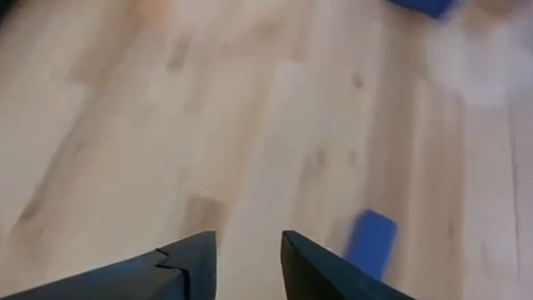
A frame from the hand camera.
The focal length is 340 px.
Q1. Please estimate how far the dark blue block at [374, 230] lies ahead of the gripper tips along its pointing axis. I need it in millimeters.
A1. 122mm

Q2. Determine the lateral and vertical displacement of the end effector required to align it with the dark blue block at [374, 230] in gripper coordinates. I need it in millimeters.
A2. Right: 103mm / down: 56mm

